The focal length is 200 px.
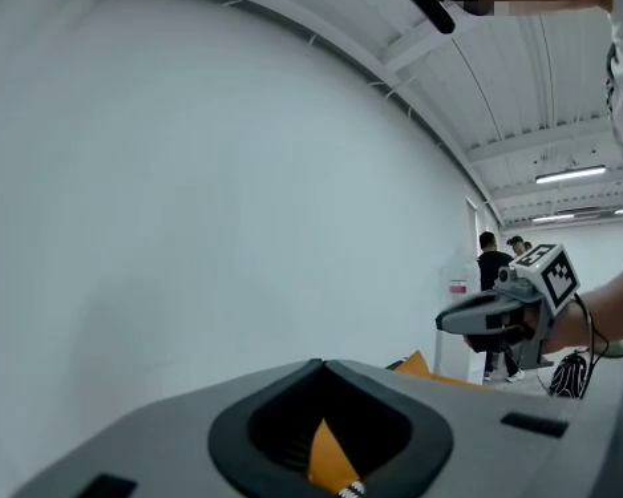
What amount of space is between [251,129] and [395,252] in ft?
3.581

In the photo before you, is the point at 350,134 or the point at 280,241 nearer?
the point at 280,241

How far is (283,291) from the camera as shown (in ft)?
2.594

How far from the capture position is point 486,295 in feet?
0.728

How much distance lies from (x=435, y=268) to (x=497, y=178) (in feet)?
10.972

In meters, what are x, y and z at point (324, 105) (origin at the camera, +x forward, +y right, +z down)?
(1.076, 0.073, -0.871)

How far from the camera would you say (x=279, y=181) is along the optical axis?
84.9cm

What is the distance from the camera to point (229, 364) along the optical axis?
0.627m

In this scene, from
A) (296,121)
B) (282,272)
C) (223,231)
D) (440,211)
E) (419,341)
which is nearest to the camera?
(223,231)

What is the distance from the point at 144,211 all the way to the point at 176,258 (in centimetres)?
19.1

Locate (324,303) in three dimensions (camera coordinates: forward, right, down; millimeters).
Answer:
(892, 60, 251)

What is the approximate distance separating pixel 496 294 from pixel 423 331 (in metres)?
1.486

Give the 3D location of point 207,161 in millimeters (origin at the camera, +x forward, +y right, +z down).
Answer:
(688, -392, -336)

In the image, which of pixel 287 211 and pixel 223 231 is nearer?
pixel 223 231

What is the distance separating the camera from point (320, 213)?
951 mm

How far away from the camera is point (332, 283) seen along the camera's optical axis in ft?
3.064

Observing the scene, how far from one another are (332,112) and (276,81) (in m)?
0.376

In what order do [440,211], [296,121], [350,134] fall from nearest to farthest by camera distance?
[296,121]
[350,134]
[440,211]

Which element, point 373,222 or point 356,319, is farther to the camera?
point 373,222

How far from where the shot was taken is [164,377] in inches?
19.67

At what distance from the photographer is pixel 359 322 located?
1002 millimetres

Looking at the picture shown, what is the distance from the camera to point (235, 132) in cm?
75.9

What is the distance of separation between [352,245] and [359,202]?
0.265m
